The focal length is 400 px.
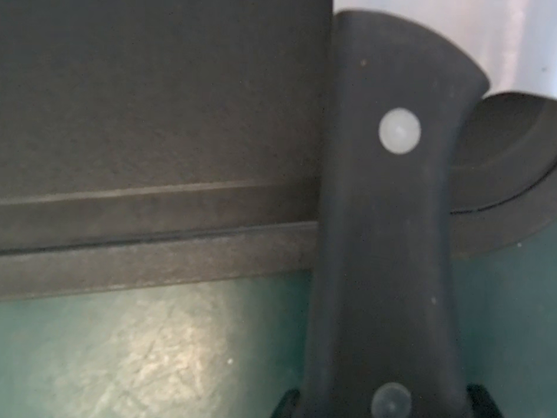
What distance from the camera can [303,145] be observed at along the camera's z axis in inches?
3.69

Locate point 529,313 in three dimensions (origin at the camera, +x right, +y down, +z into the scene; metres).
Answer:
(0.066, 0.026, 0.093)

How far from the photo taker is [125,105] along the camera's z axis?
97 millimetres

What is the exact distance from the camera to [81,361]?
10.5cm

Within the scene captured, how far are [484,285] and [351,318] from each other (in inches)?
1.61

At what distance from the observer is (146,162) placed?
3.85 inches

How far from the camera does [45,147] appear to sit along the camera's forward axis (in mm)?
99

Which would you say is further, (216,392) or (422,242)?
(216,392)

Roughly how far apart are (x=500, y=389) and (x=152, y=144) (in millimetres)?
104

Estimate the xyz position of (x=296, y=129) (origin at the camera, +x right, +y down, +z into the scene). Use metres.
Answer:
(0.005, -0.017, 0.093)

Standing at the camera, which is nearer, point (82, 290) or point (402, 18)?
point (402, 18)

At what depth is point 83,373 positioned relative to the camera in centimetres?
10.6

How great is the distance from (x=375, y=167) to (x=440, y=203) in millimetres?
16

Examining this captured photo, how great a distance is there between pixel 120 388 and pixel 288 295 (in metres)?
0.044

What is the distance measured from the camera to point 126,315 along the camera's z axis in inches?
4.06

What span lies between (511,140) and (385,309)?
5.1 centimetres

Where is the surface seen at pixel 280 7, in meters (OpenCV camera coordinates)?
(0.001, -0.042, 0.091)

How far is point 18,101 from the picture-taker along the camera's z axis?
99 millimetres

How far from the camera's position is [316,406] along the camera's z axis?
0.258ft

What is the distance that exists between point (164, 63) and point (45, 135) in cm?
2.9

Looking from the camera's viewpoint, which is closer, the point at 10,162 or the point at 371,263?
the point at 371,263
